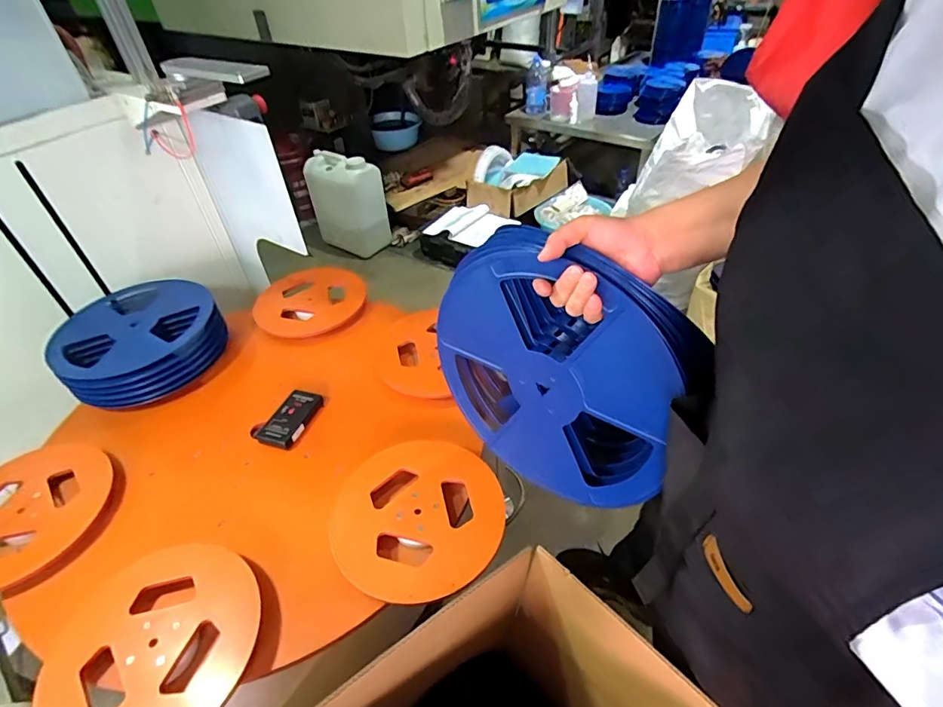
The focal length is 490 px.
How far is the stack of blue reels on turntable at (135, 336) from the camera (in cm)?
106.8
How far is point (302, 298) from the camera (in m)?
1.22
